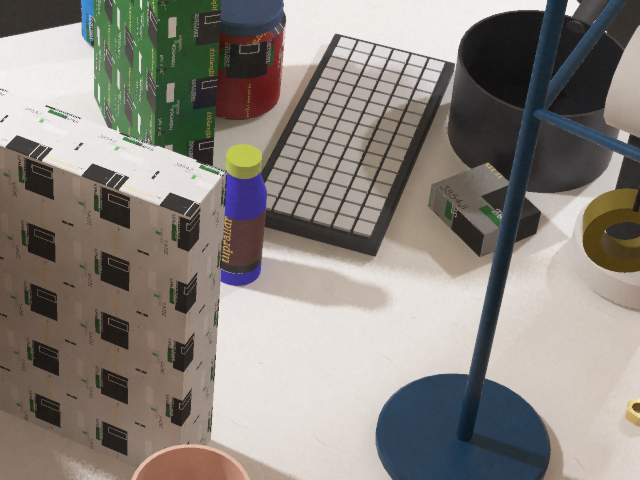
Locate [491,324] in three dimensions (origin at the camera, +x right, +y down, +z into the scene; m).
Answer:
(0.129, 0.064, 1.272)

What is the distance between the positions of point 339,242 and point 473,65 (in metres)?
0.270

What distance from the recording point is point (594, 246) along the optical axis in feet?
3.528

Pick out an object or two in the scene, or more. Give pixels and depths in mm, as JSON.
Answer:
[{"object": "keyboard", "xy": [353, 143], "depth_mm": 1626}, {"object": "bottle", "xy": [243, 216], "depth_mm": 1437}]

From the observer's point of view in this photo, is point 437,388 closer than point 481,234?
Yes

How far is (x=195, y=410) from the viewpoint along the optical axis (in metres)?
1.295

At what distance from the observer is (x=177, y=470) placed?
122.5cm

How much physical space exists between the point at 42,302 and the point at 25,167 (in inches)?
5.03

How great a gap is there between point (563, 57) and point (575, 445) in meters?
0.475

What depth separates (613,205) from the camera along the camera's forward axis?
1056 millimetres

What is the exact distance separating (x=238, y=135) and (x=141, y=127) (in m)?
0.163

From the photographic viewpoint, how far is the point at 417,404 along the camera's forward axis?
1.389 meters

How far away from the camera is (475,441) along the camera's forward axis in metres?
1.364

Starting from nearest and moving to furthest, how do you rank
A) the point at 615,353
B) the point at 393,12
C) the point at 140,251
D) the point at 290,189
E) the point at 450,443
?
1. the point at 140,251
2. the point at 450,443
3. the point at 615,353
4. the point at 290,189
5. the point at 393,12

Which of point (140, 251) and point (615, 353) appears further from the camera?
point (615, 353)

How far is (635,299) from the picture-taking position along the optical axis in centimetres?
150.1

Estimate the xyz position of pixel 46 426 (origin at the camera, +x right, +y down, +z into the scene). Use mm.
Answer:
(-218, 149, 1351)

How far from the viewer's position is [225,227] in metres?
1.450
